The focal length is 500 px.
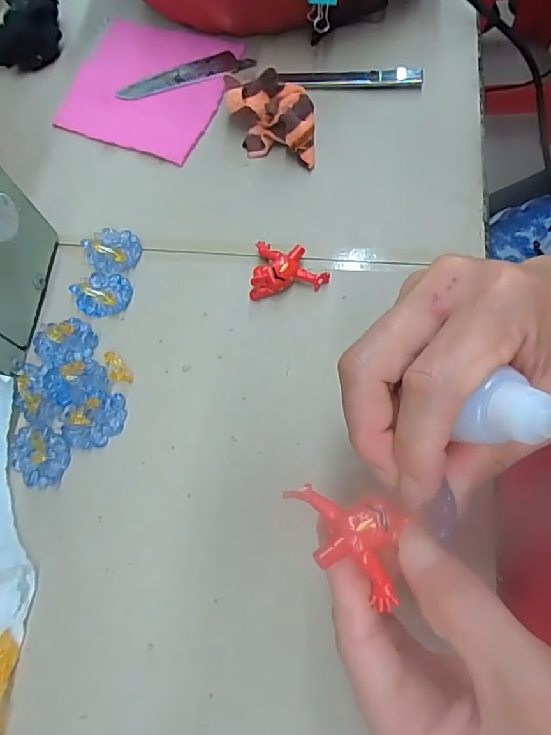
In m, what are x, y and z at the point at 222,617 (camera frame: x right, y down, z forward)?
(-0.026, 0.125, 0.249)

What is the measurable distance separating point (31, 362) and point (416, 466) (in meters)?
0.243

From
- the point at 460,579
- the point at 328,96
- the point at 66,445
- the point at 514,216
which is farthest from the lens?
the point at 514,216

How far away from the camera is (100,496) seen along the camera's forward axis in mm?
273

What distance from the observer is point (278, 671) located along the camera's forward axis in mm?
236

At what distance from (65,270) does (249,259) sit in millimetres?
122

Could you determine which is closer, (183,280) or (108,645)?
(108,645)

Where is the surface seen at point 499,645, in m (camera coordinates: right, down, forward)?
(0.063, 0.078, 0.140)

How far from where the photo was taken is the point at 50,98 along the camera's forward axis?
387 mm

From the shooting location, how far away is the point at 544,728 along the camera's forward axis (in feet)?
0.419

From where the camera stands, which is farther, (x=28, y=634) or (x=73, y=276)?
(x=73, y=276)

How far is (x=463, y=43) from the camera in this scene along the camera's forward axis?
1.225 feet

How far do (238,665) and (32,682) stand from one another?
0.337ft

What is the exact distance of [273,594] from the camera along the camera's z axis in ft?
0.820

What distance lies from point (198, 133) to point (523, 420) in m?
0.313

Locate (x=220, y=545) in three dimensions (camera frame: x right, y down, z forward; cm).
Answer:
(-2.9, 9.3, 26.0)

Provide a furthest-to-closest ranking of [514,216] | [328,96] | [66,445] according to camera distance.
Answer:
[514,216] > [328,96] > [66,445]

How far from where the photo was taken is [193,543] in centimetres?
26.2

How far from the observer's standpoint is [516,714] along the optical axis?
0.432ft

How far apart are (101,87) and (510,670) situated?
1.411ft

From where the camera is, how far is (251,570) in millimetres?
255

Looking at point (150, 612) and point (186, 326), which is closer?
point (150, 612)

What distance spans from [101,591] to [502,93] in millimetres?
1202
